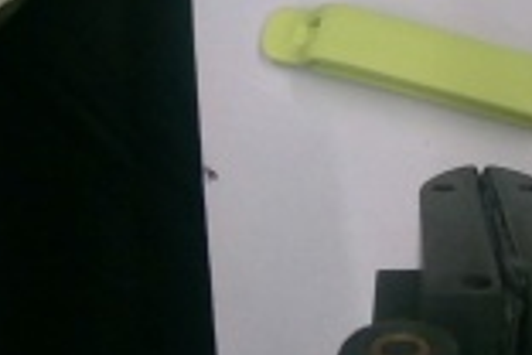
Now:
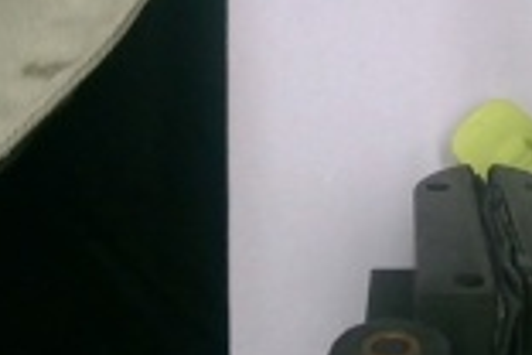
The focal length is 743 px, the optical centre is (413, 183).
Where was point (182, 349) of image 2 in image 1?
[151, 180]
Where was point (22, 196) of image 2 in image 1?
[15, 57]
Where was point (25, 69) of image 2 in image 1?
out of view
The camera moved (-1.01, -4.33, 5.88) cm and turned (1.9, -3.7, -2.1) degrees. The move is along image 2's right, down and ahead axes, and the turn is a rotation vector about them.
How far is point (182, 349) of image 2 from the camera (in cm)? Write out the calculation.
Same point in image 1: (151, 180)
Lens distortion: small
Corrected for the turn = (151, 180) rotated by (-1.9, 3.7, 2.1) degrees = (204, 196)
Disparity in y = 196 - 349 = -153 px
Pixels from centre = 196 - 183 = 13 px
Depth = (focal length · move down - pixels from centre · move ahead) / disparity = (743 · (-4.33) - 13 · 5.88) / (-153) = (-3217.19 - 76.44) / (-153) = -3293.63 / (-153) = 21.5 cm
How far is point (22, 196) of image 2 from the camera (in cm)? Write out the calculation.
Same point in image 1: (15, 57)
Lens distortion: small
Corrected for the turn = (15, 57) rotated by (-1.9, 3.7, 2.1) degrees = (81, 73)
Disparity in y = 73 - 196 = -123 px
Pixels from centre = 73 - 183 = -110 px
Depth = (focal length · move down - pixels from centre · move ahead) / disparity = (743 · (-4.33) - (-110) · 5.88) / (-123) = (-3217.19 - (-646.8)) / (-123) = -2570.39 / (-123) = 20.9 cm
